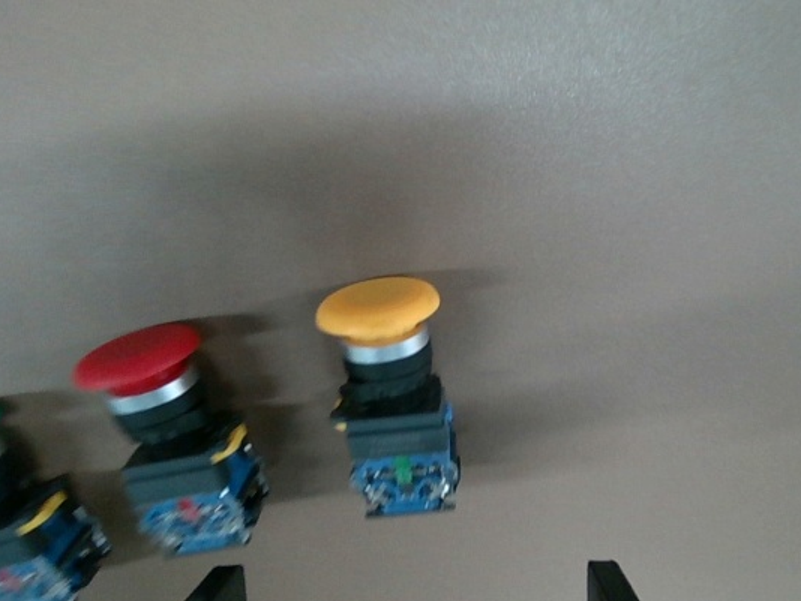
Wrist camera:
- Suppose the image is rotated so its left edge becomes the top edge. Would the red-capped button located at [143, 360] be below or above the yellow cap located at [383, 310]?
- Above.
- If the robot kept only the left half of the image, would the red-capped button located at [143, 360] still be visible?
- Yes.
